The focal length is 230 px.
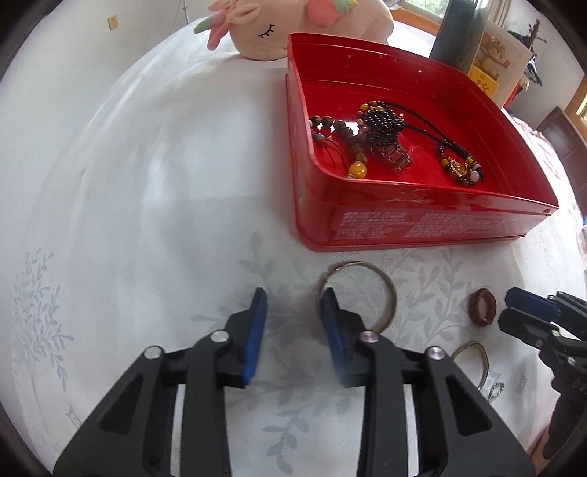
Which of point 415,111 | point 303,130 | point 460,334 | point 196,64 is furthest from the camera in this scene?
point 196,64

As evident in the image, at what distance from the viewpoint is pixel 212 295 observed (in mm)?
123

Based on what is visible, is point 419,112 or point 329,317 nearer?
point 329,317

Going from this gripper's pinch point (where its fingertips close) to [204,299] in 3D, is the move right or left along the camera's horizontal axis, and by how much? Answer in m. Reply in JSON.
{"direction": "left", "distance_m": 0.052}

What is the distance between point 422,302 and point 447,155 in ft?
0.540

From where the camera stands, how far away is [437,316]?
4.75 inches

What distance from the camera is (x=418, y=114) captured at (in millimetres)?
193

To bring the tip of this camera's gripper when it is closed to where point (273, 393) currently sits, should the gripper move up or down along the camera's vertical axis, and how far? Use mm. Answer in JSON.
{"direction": "down", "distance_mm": 48}

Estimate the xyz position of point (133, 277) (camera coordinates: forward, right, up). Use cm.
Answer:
(12.3, -10.9, -2.5)

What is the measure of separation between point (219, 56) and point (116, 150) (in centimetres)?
23.9

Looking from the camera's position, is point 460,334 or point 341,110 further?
point 341,110

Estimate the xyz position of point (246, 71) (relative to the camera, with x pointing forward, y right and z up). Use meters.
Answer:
(0.234, -0.065, 0.227)

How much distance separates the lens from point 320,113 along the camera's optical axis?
0.640 ft

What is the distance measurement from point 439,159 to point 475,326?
158 mm

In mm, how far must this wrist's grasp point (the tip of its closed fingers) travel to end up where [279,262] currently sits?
24

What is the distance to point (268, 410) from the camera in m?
0.097

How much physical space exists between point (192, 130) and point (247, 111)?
5.7 centimetres

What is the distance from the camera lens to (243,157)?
16.5cm

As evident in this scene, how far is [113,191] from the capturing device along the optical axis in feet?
0.497

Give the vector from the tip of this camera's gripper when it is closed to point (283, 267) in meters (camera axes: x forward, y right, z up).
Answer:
(0.001, -0.006, 0.019)

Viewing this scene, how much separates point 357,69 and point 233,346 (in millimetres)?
298

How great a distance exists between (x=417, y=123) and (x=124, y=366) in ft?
1.138

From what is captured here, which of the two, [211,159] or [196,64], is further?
[196,64]

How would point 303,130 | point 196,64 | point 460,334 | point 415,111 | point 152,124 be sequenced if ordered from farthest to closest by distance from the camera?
1. point 196,64
2. point 415,111
3. point 152,124
4. point 460,334
5. point 303,130

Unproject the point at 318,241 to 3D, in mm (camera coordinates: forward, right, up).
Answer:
(124, 13, 0)

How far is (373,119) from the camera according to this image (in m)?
0.151

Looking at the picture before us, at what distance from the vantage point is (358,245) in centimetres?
12.8
